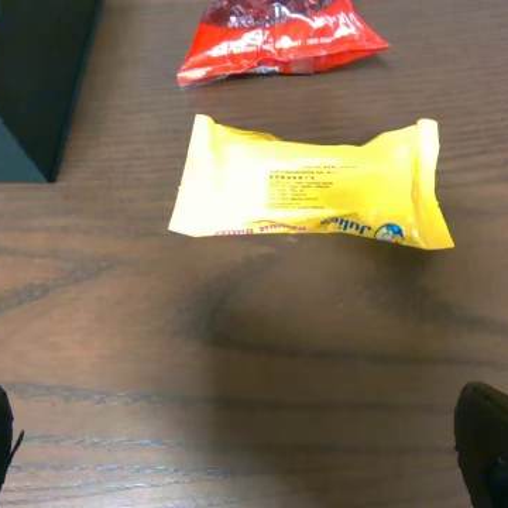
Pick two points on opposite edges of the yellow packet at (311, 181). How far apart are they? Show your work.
Actual size ≈ 12.2 cm
Endpoints: (180, 179), (434, 184)
Apparent size = √((434 − 180)² + (184 − 179)²) = 254 px
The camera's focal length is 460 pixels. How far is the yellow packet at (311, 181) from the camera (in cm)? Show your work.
Distance from the camera = focal length × actual size ÷ apparent size = 460 × 12.2 ÷ 254 = 22.1 cm
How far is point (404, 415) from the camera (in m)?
0.193
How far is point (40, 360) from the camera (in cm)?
20.9
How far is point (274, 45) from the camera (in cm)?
24.7
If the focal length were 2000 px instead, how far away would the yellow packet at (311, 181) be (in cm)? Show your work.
Distance from the camera = focal length × actual size ÷ apparent size = 2000 × 12.2 ÷ 254 = 96.1 cm
